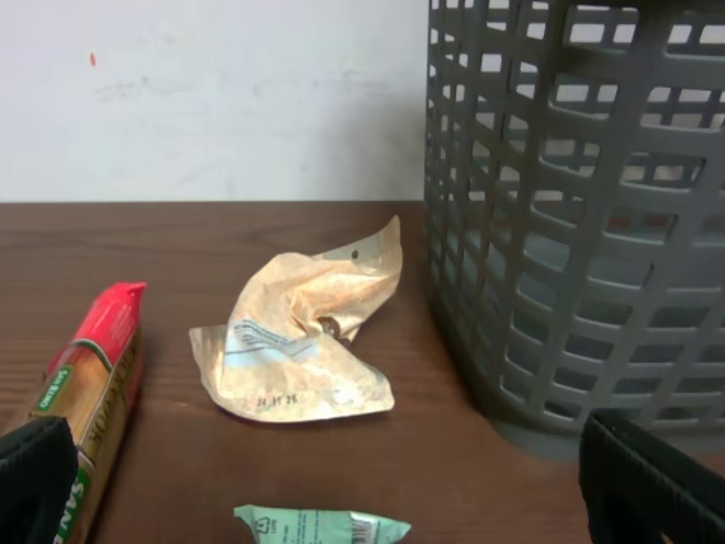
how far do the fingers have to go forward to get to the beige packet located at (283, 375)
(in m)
0.172 metres more.
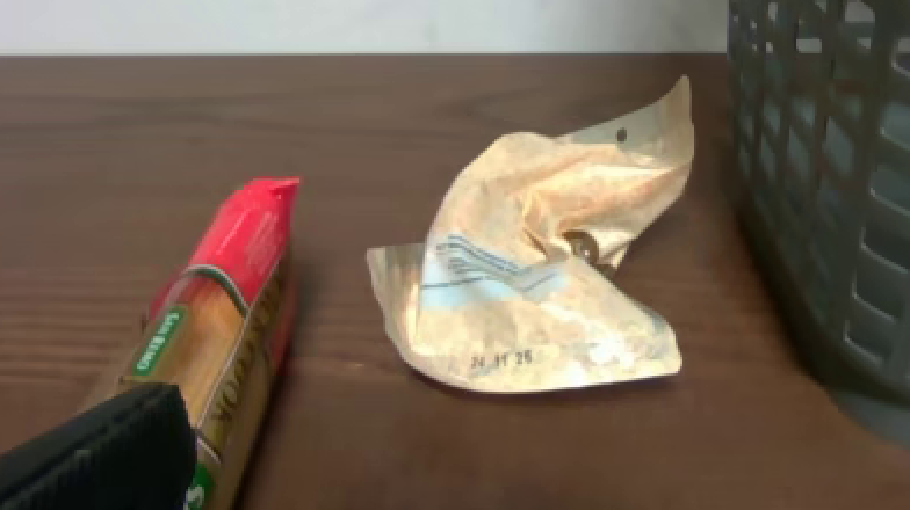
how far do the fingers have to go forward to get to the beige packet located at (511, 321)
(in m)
0.172 metres more.
